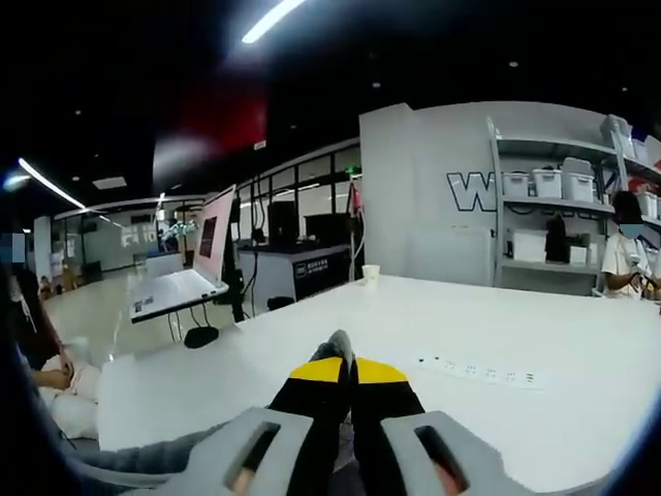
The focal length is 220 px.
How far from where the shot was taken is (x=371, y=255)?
270.3 cm

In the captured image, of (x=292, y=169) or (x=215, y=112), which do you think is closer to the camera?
(x=215, y=112)

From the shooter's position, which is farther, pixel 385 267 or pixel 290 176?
pixel 290 176

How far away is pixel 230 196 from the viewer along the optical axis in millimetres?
455

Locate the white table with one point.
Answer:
[578,393]

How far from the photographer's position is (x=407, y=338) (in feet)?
1.520

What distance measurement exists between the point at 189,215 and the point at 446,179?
5880 mm

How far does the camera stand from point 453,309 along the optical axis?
59.8cm

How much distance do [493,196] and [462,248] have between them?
1.633 m

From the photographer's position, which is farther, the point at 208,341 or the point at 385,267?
the point at 385,267

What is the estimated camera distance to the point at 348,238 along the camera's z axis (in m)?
2.766

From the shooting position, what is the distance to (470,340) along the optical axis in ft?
1.344

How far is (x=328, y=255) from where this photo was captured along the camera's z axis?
252.2cm

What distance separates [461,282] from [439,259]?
154 millimetres

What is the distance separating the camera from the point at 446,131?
82.07 inches

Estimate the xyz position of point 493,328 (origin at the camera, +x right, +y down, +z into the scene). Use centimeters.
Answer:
(38.3, 17.8, 44.1)

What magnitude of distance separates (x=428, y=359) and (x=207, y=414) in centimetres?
40.6

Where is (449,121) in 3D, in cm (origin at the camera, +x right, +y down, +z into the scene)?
(128.8, -165.9, 202.6)
